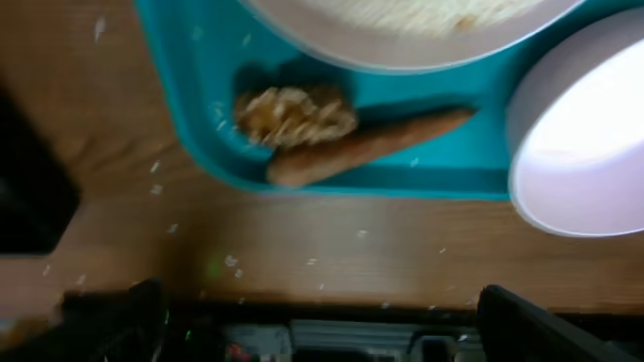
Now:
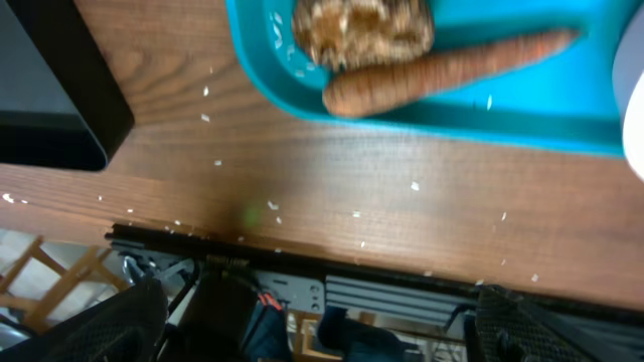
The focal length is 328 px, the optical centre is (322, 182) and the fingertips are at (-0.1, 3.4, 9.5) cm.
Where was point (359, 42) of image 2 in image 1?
[294, 129]
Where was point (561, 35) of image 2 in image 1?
[459, 115]
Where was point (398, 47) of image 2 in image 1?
[329, 130]
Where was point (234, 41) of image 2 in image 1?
[176, 126]
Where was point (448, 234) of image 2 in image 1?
[397, 270]
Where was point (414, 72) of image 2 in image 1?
[346, 150]
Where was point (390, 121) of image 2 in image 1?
[329, 186]
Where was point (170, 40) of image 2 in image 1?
[114, 126]
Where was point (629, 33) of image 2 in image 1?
[512, 105]
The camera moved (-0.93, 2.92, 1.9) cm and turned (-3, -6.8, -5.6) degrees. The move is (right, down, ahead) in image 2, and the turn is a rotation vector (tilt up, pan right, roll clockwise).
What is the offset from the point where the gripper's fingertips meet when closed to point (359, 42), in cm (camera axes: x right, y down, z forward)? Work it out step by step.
Same point in image 1: (294, 129)
Lens distortion: small
Corrected for the turn = (294, 129) rotated by (3, 6.8, 5.6) degrees = (339, 111)
Parallax in y = 111 - 42 = 69 px
Pixels from centre = 111 - 182 = -71 px
Depth = (focal length · move down - pixels from centre · move ahead) / parallax = (328 · 2.92 - (-71) · 1.9) / 69 = (957.76 - (-134.9)) / 69 = 1092.66 / 69 = 15.8 cm
Right of the camera = (x - centre x) · depth / focal length = (359 - 322) · 15.8 / 328 = 1.8 cm
Down from the camera = (y - centre y) · depth / focal length = (42 - 182) · 15.8 / 328 = -6.7 cm
Offset = (right, down, depth) - fingertips = (1.8, -6.7, 15.8) - (-0.1, 3.4, 9.5) = (1.9, -10.1, 6.3) cm
Is that point where the fingertips would close? no
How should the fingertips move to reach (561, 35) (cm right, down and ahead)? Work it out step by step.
Same point in image 1: (459, 115)
Lens distortion: small
Corrected for the turn = (459, 115) rotated by (3, 6.8, 5.6) degrees = (517, 109)
Parallax in y = 109 - 35 = 74 px
Pixels from centre = 109 - 182 = -73 px
Depth = (focal length · move down - pixels from centre · move ahead) / parallax = (328 · 2.92 - (-73) · 1.9) / 74 = (957.76 - (-138.7)) / 74 = 1096.46 / 74 = 14.8 cm
Right of the camera ≈ 10.9 cm
Down from the camera ≈ -6.8 cm
Offset = (right, down, depth) - fingertips = (10.9, -6.8, 14.8) - (-0.1, 3.4, 9.5) = (11.0, -10.2, 5.3) cm
Is that point where the fingertips would close? no
